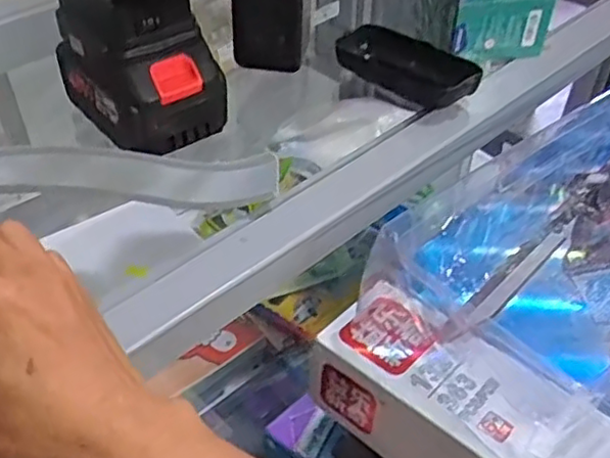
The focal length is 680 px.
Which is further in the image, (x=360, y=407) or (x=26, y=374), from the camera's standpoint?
(x=360, y=407)

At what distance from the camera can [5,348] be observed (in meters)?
0.256

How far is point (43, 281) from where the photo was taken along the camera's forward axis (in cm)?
28.0

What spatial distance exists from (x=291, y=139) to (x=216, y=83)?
51.2cm

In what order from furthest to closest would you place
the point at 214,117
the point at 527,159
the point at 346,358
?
1. the point at 527,159
2. the point at 214,117
3. the point at 346,358

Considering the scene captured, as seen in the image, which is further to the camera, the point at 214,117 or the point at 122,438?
the point at 214,117

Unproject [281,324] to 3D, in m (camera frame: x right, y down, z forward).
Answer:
(-0.025, 0.101, 0.718)

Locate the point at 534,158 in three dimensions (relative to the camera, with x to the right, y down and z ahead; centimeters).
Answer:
(16.8, -5.1, 50.6)

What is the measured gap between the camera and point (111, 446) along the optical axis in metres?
0.263

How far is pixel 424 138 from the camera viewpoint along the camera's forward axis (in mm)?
495

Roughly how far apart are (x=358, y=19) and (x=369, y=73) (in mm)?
530

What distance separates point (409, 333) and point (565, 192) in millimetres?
173

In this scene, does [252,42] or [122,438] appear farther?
[252,42]

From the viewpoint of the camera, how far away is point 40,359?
0.858 ft

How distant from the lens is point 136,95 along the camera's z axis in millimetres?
416

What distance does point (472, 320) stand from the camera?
16.68 inches

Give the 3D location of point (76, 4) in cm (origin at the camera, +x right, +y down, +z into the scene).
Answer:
(-14.7, -14.4, 43.7)

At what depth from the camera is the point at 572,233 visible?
1.597ft

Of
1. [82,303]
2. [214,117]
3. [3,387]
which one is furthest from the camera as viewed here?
[214,117]

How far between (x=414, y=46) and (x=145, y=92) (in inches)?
8.87

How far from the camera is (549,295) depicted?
443 millimetres

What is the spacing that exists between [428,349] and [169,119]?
216 mm

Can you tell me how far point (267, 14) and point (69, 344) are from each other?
0.324m
